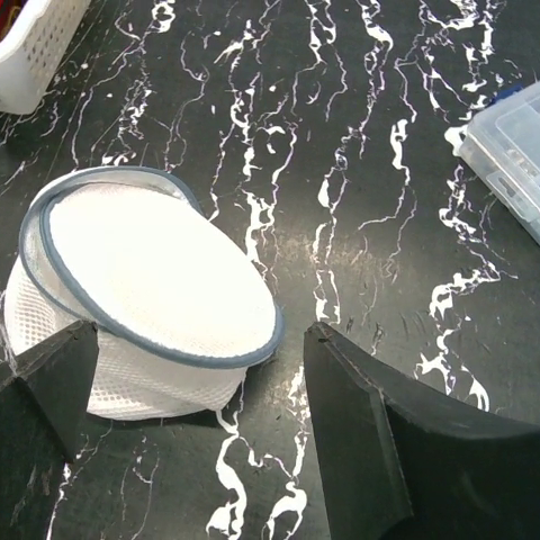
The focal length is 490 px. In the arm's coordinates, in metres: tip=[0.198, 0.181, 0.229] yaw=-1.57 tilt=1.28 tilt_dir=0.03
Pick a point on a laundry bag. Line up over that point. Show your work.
Laundry bag: at (127, 263)
Spot straight below the gripper: (242, 418)
Offset right in the image ≈ -0.056 m
Offset up in the image ≈ 0.073 m
Image right, in the arm's axes = (cos(yaw), sin(yaw)) = (cos(-1.57), sin(-1.57)) = (0.001, -1.000)
Image up, in the arm's axes = (-sin(yaw), cos(yaw)) = (1.000, 0.001)
Move = offset right × image right + offset up × image up = -0.056 × (0.001, -1.000) + 0.073 × (1.000, 0.001) = (0.073, 0.056) m
New position = tip + move = (0.198, 0.181) + (0.073, 0.056) = (0.271, 0.237) m
Distance to move = √(0.073² + 0.056²) = 0.092 m
Already lined up (within 0.02 m)? 0.092 ≥ 0.02, so no
